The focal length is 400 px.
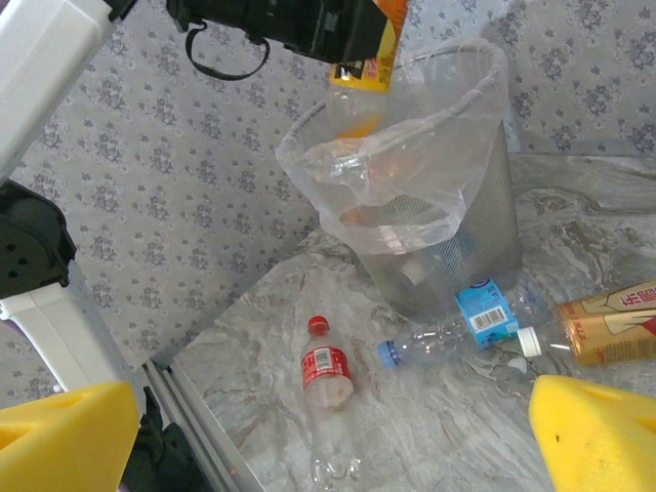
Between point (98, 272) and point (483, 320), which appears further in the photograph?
point (98, 272)

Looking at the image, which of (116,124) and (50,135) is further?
(116,124)

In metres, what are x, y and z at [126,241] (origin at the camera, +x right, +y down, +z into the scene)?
(-0.366, -0.009, 0.719)

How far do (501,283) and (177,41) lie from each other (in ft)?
2.164

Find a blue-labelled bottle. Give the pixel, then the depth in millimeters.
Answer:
(479,319), 440 millimeters

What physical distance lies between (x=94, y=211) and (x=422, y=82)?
22.49 inches

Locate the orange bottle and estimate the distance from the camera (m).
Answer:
[364,64], 0.396 m

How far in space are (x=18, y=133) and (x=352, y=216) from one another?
29.8cm

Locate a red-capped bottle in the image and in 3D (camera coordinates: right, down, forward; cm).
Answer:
(329, 382), at (0.0, 16.6, 48.6)

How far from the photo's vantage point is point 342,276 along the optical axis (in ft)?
2.345

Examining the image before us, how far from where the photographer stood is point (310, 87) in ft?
2.847

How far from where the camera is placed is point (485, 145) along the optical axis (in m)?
0.396

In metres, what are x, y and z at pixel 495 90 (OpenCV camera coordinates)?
(0.158, -0.148, 0.377)

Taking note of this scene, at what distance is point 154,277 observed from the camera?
761mm

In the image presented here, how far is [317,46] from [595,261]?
42.7cm

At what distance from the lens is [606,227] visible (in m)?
0.537

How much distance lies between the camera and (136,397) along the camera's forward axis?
1.474 feet

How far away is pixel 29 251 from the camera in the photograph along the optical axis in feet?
1.065

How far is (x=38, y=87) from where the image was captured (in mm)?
296

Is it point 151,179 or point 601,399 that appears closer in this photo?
point 601,399
